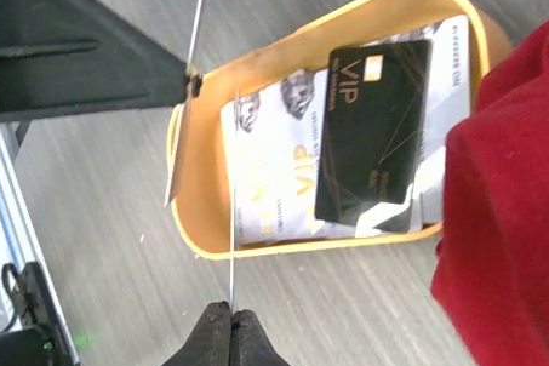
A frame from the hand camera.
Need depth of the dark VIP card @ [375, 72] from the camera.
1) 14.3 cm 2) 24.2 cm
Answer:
2) 24.2 cm
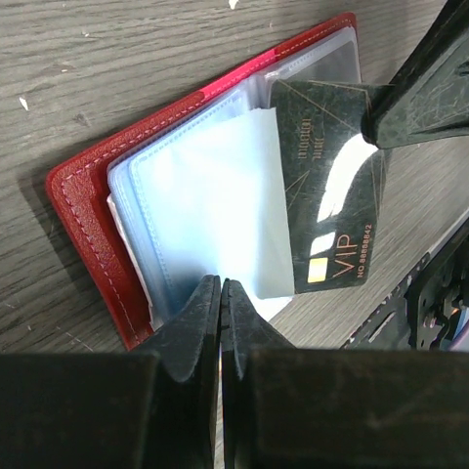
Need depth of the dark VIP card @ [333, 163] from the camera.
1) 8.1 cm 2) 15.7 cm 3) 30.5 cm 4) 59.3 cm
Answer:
2) 15.7 cm
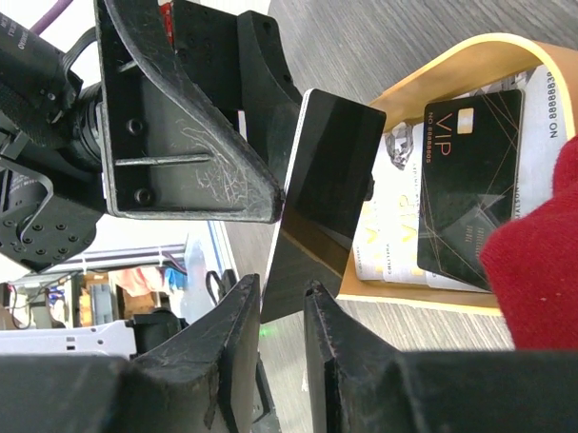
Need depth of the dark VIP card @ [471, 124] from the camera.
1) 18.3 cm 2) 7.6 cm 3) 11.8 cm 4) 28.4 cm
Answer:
1) 18.3 cm
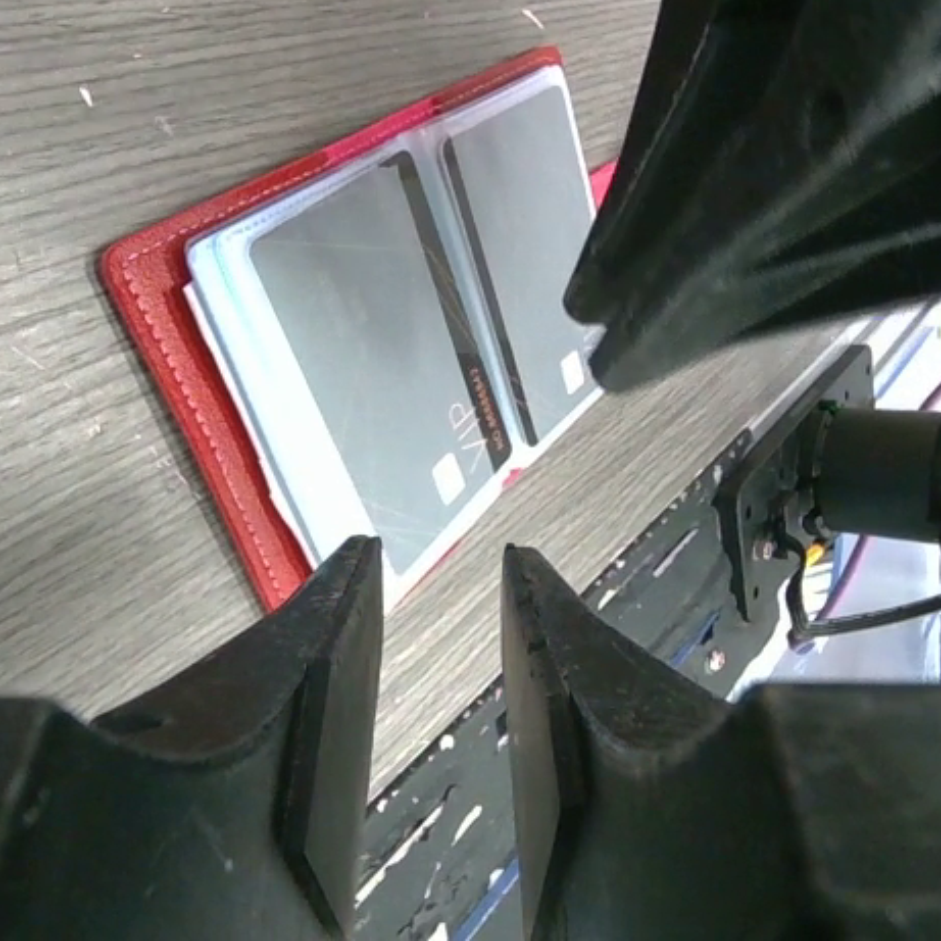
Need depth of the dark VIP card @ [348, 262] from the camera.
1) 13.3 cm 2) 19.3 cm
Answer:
2) 19.3 cm
